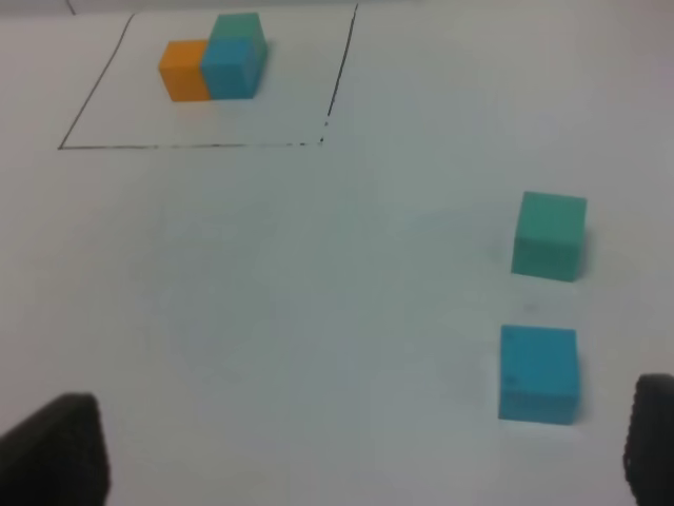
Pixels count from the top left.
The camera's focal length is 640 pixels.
What's the distance from my viewpoint to the point at (621, 454)? -> About 0.34 metres
The point at (607, 461) or the point at (232, 197), farther from camera? -> The point at (232, 197)
Could you estimate how far the point at (159, 56) is from the camera? -> About 0.64 metres
What distance separates the point at (621, 454) from the point at (159, 56)? -> About 0.54 metres
Camera distance of the point at (569, 249)? -> About 0.38 metres
